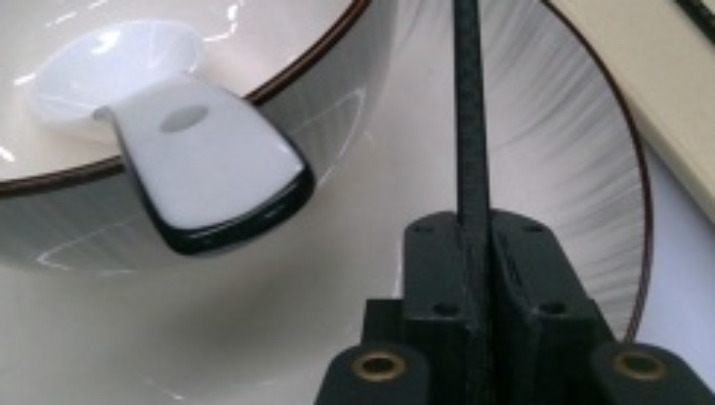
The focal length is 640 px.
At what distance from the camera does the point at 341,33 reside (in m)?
0.101

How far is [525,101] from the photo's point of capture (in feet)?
0.542

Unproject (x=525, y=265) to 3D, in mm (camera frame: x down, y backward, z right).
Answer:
(9, -86, 23)

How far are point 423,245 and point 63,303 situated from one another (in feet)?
0.341

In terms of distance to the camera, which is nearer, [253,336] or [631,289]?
[631,289]

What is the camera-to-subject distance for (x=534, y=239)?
93mm

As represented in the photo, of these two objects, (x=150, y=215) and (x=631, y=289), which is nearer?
(x=150, y=215)

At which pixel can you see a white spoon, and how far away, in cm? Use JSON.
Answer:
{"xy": [171, 139], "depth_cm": 7.7}

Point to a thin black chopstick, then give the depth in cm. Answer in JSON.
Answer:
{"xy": [464, 66], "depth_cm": 11.9}

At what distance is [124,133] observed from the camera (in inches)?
3.24

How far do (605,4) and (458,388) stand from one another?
0.535ft

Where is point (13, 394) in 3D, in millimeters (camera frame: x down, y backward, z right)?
(43, -144, -76)

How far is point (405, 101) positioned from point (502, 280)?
101mm

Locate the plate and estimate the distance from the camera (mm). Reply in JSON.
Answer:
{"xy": [7, 374], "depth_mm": 147}

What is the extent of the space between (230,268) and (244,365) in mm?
25

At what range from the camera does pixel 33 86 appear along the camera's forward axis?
0.156 m

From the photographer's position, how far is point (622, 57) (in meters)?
0.186

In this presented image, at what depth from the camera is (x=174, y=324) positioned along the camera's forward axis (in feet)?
0.497

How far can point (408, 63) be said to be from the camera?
0.184 metres

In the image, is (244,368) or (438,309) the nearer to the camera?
(438,309)
